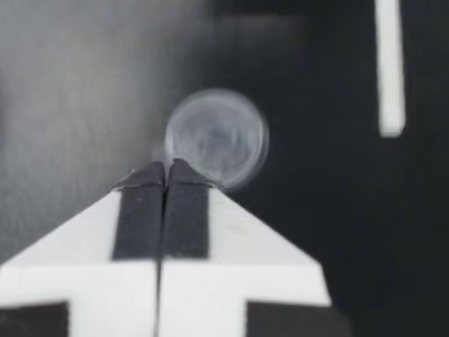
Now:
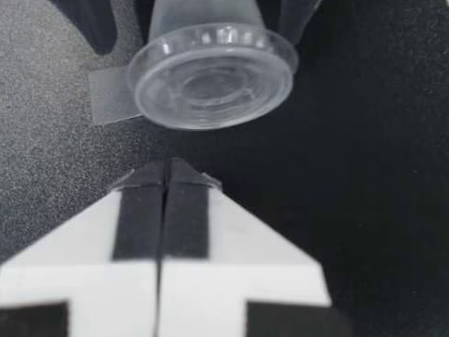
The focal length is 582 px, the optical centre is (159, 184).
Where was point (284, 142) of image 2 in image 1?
[272, 197]
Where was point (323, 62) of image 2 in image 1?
[302, 150]
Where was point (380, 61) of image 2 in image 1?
[336, 154]
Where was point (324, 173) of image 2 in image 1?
[295, 219]
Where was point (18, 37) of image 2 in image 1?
[109, 110]
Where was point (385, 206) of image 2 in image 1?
[331, 244]
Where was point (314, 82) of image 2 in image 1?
[295, 162]
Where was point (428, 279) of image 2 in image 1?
[353, 292]
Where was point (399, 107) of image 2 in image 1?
[345, 183]
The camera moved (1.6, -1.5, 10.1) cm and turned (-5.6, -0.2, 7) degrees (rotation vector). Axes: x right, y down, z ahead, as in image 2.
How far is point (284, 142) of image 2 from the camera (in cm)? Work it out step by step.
In image 1: (272, 197)
Lens distortion: small
With the camera's turn undone = (272, 197) rotated by (5.6, 0.2, -7) degrees = (272, 126)
Disparity in y = 126 - 142 = -16 px
Pixels from centre = 126 - 184 = -58 px
Depth = (focal length * move down - pixels from centre * move ahead) / disparity = (582 * (-1.5) - (-58) * 10.1) / (-16) = (-873 - (-585.8)) / (-16) = -287.2 / (-16) = 17.9 cm
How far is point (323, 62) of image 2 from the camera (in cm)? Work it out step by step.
In image 1: (302, 150)
Lens distortion: small
With the camera's turn undone = (302, 150) rotated by (5.6, 0.2, -7) degrees = (297, 75)
Disparity in x = 297 - 323 = -26 px
Pixels from centre = 297 - 159 = 138 px
Depth = (focal length * move right - pixels from centre * move ahead) / disparity = (582 * 1.6 - 138 * 10.1) / (-26) = (931.2 - 1393.8) / (-26) = -462.6 / (-26) = 17.8 cm
